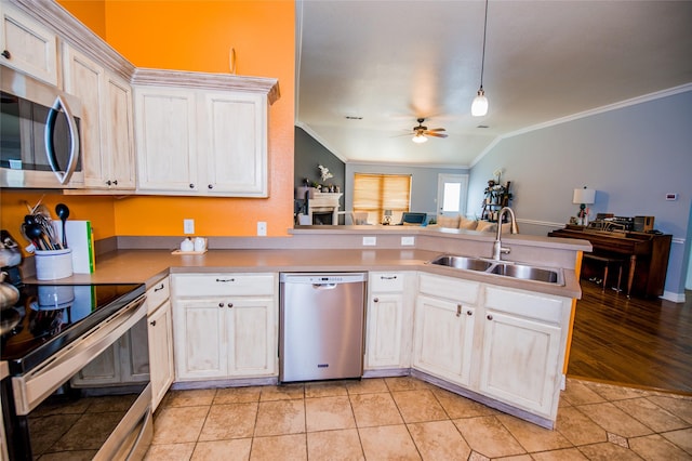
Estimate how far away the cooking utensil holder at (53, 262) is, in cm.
163.3
